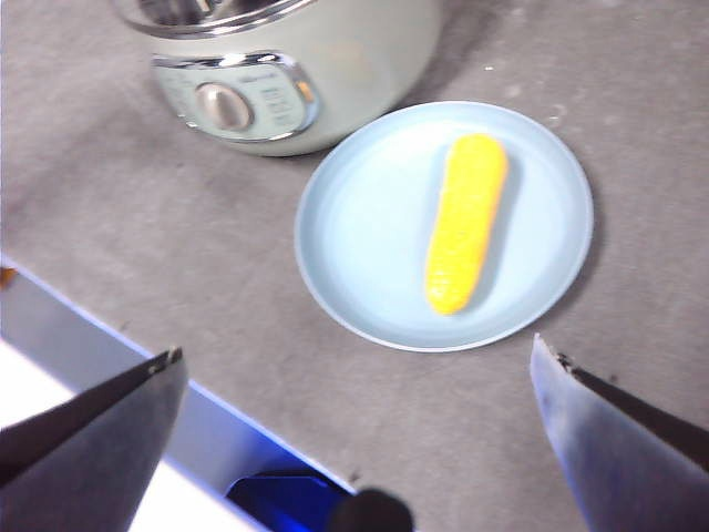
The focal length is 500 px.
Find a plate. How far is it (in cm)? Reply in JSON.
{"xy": [355, 233], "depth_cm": 37.4}
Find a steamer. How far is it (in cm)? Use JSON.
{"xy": [278, 67], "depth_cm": 32.5}
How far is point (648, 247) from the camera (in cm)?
32.0
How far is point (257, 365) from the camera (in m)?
0.119
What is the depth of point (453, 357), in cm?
31.6
